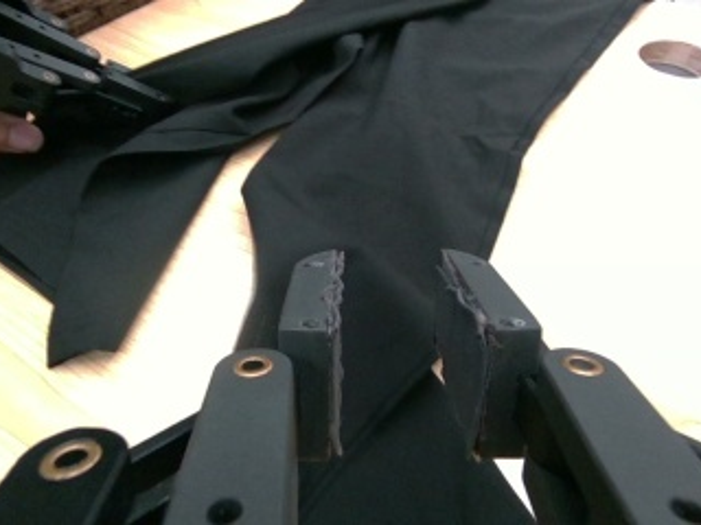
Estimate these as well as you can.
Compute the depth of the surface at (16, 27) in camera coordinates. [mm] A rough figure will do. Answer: The depth is 227 millimetres.
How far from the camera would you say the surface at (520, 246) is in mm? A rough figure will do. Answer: Depth: 225 millimetres.
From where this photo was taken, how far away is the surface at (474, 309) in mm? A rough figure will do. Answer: About 82 millimetres from the camera.
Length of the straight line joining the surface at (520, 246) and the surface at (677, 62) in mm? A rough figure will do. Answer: Estimated: 213 millimetres.
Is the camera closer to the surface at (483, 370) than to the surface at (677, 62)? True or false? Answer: True.
